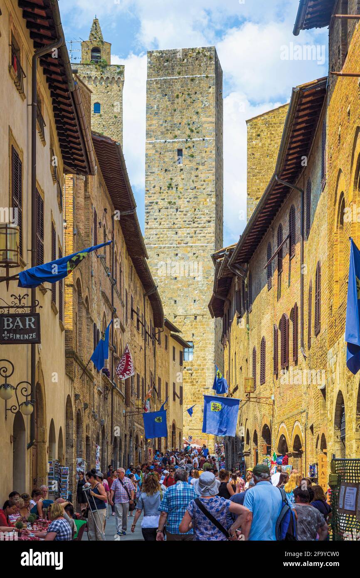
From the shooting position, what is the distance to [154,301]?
2039 inches

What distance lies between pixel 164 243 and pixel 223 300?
17999mm

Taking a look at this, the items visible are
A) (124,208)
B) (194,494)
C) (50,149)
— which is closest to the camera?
(194,494)

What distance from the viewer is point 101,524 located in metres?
15.4

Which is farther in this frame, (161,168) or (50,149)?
(161,168)

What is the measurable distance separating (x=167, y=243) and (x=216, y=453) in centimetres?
1479

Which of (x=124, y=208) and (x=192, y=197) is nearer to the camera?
(x=124, y=208)

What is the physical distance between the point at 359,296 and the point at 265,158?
24.4m

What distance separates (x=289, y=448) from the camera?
24516 millimetres

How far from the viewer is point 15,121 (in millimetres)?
14328

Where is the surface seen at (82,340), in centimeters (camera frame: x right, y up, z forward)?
(-272, -144, 2558)

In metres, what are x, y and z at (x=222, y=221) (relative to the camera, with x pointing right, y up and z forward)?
(3.04, 4.90, 66.25)

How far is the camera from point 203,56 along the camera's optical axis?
213 ft

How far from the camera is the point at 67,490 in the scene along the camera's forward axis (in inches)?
754

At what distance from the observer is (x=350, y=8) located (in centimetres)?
1623

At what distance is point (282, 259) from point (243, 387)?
35.1ft

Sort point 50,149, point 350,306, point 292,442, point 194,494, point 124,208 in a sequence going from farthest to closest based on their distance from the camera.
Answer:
point 124,208 → point 292,442 → point 50,149 → point 350,306 → point 194,494

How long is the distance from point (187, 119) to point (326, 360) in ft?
156

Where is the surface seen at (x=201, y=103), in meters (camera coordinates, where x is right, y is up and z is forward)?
(1.52, 12.90, 64.06)

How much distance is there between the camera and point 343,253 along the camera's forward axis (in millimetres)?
17391

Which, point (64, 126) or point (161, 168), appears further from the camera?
point (161, 168)

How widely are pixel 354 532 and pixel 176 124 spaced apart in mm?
57392
